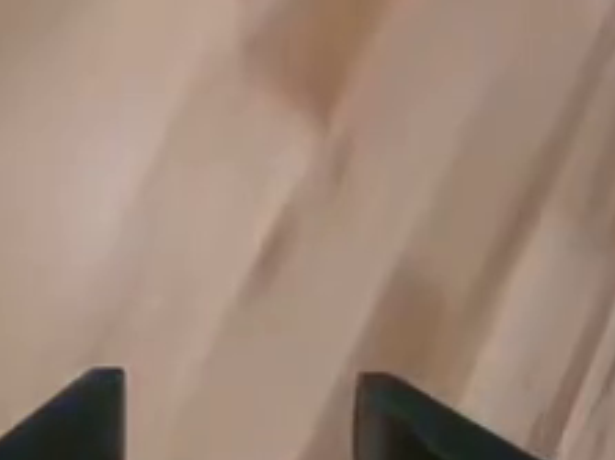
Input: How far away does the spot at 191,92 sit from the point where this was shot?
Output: 0.270 m from the camera.
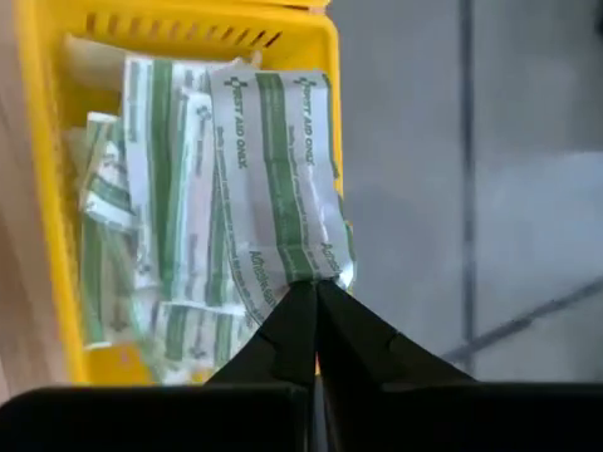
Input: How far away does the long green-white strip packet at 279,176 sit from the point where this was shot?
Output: 0.110 m from the camera.
